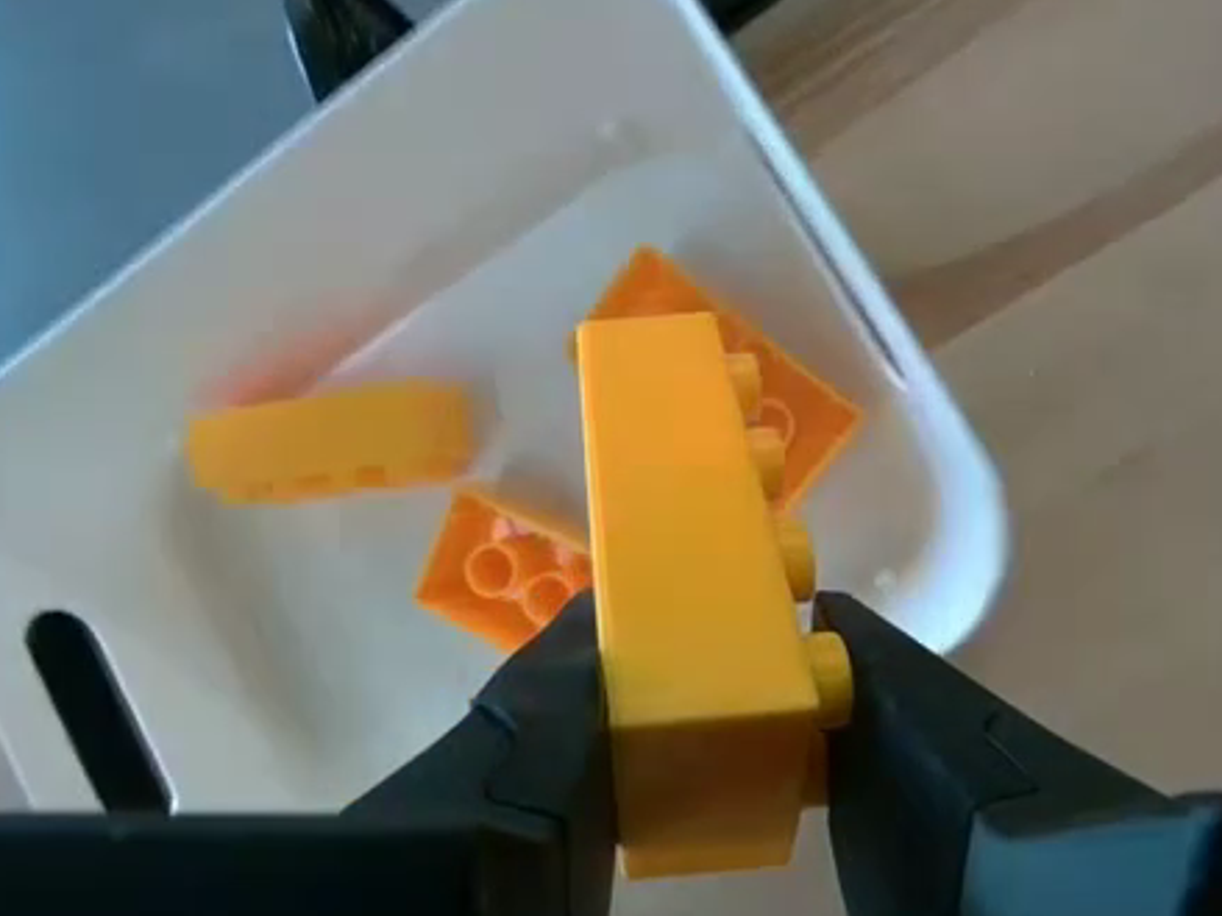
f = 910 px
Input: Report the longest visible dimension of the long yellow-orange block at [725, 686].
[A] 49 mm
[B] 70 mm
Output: B
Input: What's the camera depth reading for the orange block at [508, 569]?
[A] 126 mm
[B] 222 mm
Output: B
